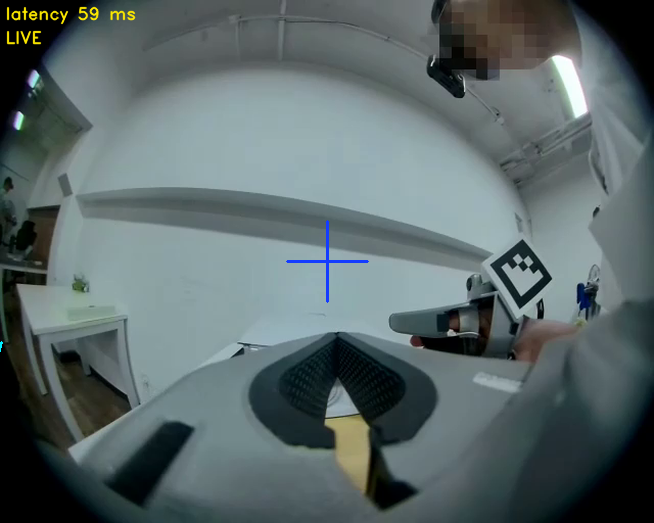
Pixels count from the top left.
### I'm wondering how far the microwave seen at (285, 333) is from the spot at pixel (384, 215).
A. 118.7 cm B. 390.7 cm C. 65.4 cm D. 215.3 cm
C.

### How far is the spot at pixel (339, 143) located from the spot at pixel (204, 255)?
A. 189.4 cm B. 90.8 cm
B.

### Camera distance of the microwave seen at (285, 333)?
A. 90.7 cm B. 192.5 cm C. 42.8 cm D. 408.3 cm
C.

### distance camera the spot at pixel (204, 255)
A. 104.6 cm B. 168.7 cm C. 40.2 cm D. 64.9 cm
D.

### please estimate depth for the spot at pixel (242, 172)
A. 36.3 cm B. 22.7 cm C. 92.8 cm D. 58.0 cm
D.

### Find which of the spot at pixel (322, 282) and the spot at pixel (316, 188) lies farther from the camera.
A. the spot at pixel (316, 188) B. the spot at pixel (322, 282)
B.

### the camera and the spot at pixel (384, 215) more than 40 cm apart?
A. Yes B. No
A.

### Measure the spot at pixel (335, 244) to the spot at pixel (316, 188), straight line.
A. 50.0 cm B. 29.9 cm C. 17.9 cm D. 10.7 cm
B.

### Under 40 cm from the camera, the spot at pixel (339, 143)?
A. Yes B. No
B.

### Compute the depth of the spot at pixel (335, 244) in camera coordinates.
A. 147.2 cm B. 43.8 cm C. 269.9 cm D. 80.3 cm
D.

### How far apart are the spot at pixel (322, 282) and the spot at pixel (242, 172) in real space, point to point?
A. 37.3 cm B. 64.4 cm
B.

